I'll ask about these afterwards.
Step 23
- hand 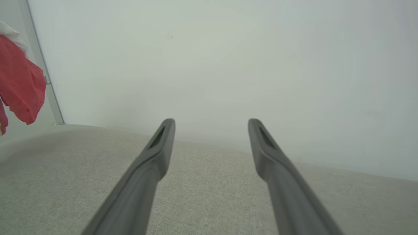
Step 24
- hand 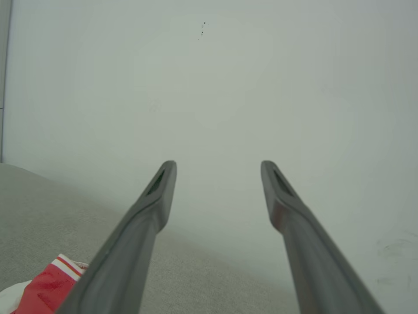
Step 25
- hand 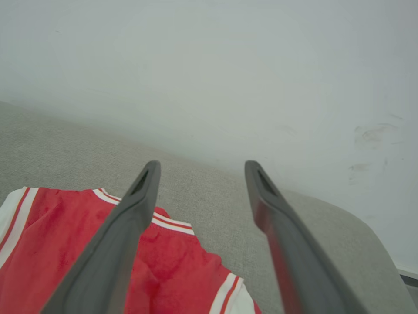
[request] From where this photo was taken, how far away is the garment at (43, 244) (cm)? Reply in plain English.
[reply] The garment at (43, 244) appears at a camera distance of 20.9 cm.
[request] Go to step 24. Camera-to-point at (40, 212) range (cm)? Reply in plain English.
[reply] The point at (40, 212) is at a depth of 44.0 cm.
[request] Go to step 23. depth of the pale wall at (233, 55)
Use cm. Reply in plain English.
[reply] The pale wall at (233, 55) appears at a camera distance of 50.1 cm.
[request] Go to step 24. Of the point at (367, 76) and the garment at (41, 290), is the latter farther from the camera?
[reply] No
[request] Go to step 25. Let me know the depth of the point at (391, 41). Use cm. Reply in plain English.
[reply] The range from the camera to the point at (391, 41) is 40.9 cm.
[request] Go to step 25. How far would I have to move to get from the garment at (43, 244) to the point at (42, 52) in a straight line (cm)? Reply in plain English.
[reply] The real-world distance between the garment at (43, 244) and the point at (42, 52) is approximately 61.8 cm.
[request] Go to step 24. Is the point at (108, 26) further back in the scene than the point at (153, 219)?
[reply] Yes
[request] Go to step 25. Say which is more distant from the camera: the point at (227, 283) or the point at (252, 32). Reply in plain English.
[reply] Ranking the point at (227, 283) and the point at (252, 32) by depth, the farther comes out as the point at (252, 32).
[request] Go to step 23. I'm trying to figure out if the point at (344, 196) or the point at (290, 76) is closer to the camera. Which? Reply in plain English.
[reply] Between the point at (344, 196) and the point at (290, 76), the one more in the foreground is the point at (344, 196).
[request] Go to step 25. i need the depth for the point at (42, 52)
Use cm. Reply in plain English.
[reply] Relative to the camera, the point at (42, 52) sits at a depth of 57.3 cm.
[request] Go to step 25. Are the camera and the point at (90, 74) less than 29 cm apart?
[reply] No
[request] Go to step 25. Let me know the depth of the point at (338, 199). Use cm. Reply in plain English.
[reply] Along the camera's viewing axis, the point at (338, 199) is 60.4 cm out.
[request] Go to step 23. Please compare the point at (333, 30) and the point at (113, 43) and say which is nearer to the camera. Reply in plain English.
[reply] Of the point at (333, 30) and the point at (113, 43), the camera is closer to the point at (333, 30).
